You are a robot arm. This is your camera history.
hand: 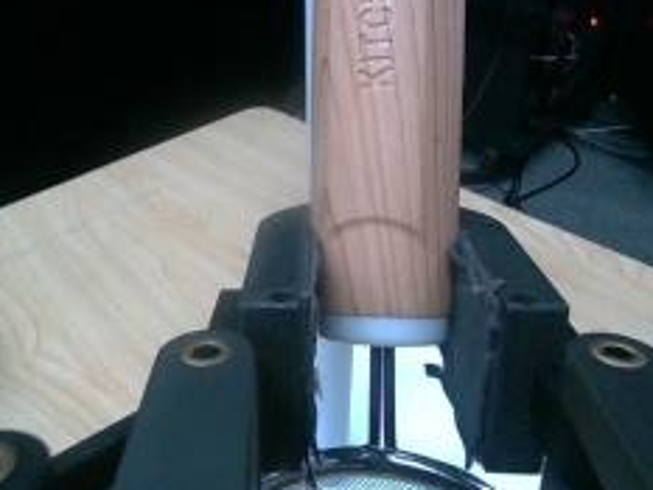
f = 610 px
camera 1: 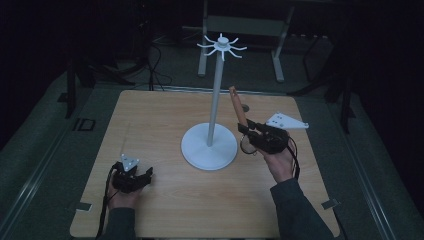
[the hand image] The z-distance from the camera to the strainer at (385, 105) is 9.3 cm.
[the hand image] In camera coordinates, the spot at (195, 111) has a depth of 148.5 cm.
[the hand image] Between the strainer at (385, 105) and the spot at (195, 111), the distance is 146.4 cm.
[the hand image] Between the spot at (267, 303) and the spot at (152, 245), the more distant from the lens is the spot at (152, 245).
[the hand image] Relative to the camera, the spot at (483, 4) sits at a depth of 158.8 cm.
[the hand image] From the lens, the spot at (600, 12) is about 192.6 cm away.
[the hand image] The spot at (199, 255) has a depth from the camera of 47.2 cm.
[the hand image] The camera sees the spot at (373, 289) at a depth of 9.6 cm.
